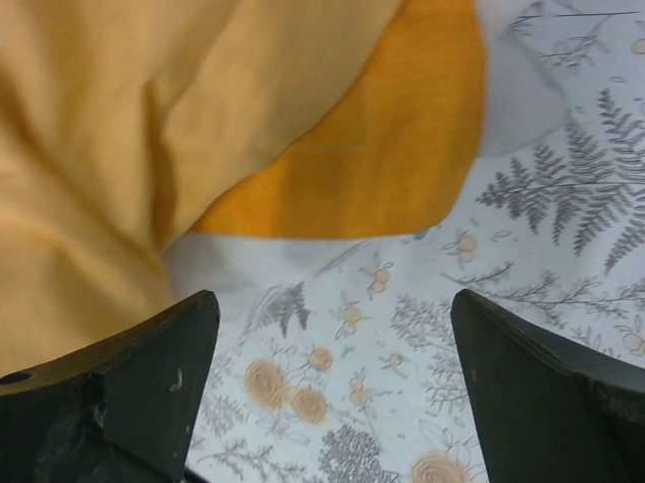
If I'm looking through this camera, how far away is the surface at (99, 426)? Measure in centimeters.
7.7 cm
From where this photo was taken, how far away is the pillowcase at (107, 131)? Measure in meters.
0.144 m
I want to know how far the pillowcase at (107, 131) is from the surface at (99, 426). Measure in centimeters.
10.1 cm
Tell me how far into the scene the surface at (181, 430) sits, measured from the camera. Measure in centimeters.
11.6 cm
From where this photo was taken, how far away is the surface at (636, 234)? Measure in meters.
0.231 m
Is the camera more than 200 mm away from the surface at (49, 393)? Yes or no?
no
